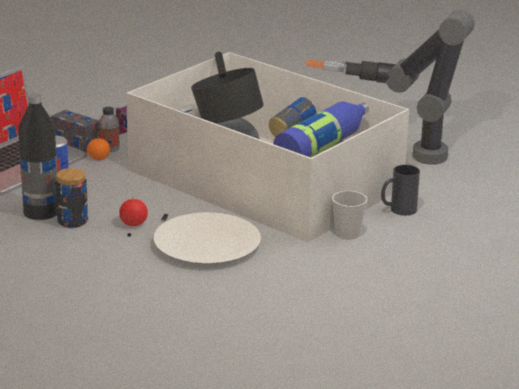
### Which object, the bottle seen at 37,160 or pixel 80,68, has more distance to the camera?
It would be pixel 80,68.

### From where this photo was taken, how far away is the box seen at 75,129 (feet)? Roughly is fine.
Roughly 12 feet.

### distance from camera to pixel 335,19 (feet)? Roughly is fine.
It's 16 feet away.

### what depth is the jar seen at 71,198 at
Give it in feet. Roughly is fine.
11 feet.

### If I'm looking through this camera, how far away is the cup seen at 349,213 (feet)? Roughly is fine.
11 feet or so.

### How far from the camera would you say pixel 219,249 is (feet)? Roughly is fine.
Close to 11 feet.

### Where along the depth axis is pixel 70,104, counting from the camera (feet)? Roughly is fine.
Pixel 70,104 sits about 13 feet away.

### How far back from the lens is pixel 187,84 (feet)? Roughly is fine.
The depth is 12 feet.

